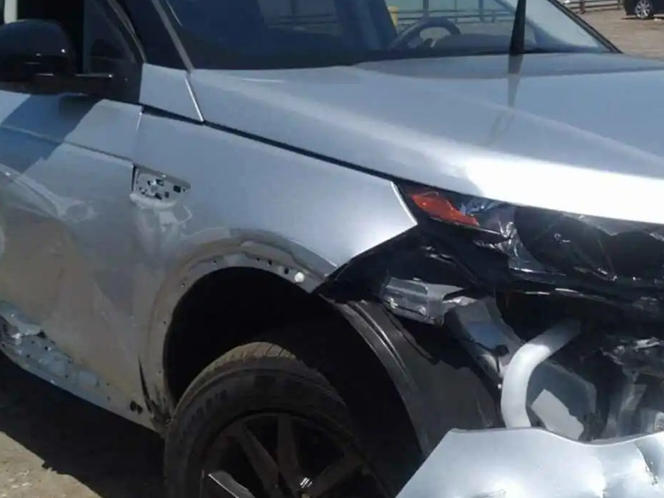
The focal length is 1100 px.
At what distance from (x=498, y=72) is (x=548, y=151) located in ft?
2.58

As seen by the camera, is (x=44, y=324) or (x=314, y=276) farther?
(x=44, y=324)

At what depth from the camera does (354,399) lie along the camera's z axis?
220 cm

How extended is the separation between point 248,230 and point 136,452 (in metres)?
1.71

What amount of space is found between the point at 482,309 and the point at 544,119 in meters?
0.51

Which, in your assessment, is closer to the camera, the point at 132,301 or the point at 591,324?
the point at 591,324

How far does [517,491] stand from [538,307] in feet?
1.19

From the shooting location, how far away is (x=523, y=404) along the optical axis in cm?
193

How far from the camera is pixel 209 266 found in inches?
97.0

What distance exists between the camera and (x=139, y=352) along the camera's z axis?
2.79 m

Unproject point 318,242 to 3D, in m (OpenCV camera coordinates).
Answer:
(-0.03, -0.01, 2.21)

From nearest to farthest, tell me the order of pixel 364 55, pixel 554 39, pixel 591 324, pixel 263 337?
pixel 591 324
pixel 263 337
pixel 364 55
pixel 554 39

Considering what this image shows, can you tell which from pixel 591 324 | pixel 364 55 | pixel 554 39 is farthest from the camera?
pixel 554 39

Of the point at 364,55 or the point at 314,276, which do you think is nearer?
the point at 314,276

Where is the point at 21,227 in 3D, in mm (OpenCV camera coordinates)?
(-867, -61, 3155)

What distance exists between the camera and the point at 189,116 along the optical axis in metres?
2.59

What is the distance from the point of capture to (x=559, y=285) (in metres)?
1.97

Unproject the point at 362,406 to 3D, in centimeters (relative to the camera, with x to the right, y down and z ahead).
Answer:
(6, 31, 219)

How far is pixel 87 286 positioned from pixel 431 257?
1173 millimetres

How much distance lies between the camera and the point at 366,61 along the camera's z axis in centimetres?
292

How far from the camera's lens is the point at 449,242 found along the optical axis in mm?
2081

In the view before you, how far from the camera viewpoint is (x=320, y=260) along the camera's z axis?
2.19 meters

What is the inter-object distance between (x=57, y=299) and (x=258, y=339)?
2.86ft
